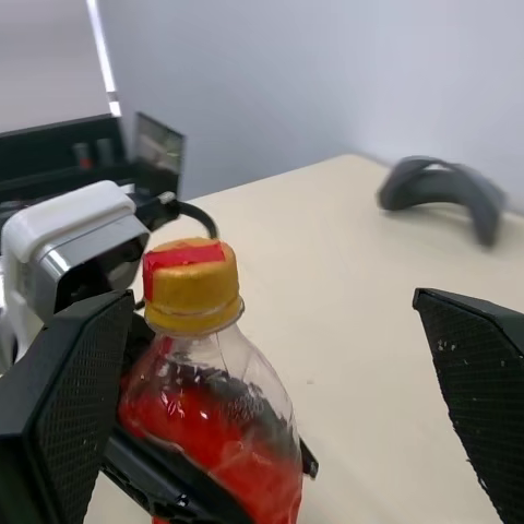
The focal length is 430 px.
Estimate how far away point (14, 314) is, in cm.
18.8
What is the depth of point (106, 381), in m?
0.084
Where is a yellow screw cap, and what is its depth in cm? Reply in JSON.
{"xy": [190, 284], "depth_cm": 11.5}
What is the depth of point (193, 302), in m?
0.117
